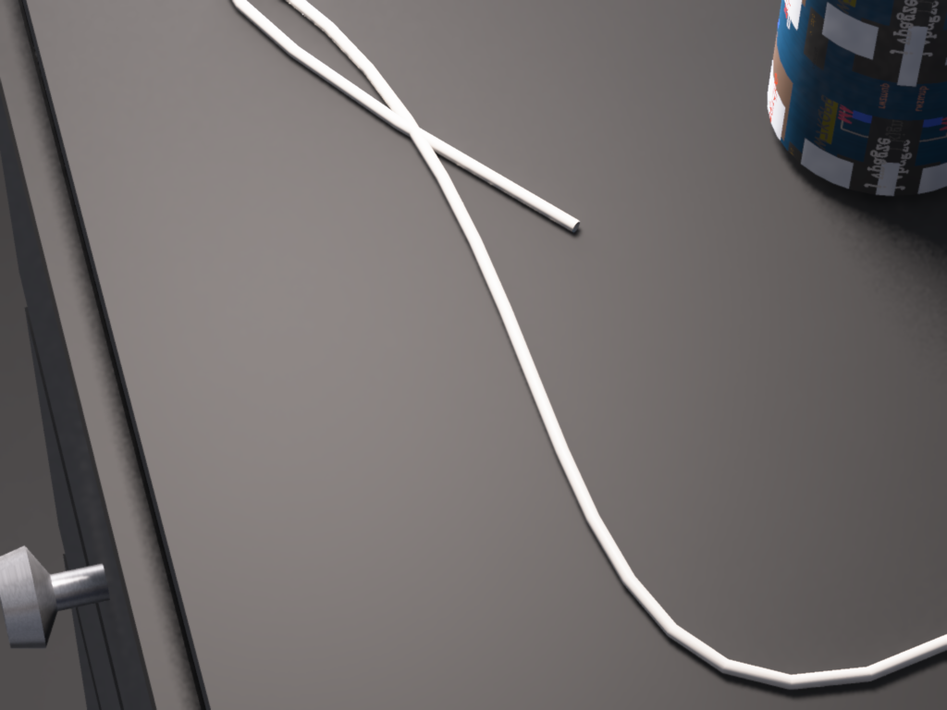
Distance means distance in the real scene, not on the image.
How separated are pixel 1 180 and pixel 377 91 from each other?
2.525ft

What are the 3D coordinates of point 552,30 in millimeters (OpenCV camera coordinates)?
(22, -89, 820)

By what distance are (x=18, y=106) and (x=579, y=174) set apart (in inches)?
6.15

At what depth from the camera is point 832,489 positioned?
72.9 centimetres

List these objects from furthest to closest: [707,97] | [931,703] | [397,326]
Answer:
[707,97] > [397,326] > [931,703]

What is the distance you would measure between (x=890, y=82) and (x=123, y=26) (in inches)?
8.37

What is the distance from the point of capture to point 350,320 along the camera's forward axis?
757mm

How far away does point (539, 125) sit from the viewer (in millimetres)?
799

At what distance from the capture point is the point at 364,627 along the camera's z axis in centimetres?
70.2

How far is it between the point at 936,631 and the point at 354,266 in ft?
0.58

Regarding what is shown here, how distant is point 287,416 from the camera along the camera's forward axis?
73.8 cm

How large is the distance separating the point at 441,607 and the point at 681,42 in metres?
0.19

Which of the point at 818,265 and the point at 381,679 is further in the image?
the point at 818,265

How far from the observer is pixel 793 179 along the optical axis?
789mm

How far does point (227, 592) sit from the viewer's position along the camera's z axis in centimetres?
70.7

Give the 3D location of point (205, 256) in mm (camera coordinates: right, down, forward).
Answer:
(-69, -25, 769)

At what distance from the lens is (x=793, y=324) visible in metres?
0.76

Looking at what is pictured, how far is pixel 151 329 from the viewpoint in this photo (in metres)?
0.75

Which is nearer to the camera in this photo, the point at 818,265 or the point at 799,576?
the point at 799,576

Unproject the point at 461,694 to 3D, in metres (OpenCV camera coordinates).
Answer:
(-0.003, 0.078, 0.691)

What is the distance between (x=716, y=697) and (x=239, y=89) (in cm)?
22.2

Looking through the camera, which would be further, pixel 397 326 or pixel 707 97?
pixel 707 97

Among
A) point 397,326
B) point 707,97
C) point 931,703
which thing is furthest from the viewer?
point 707,97
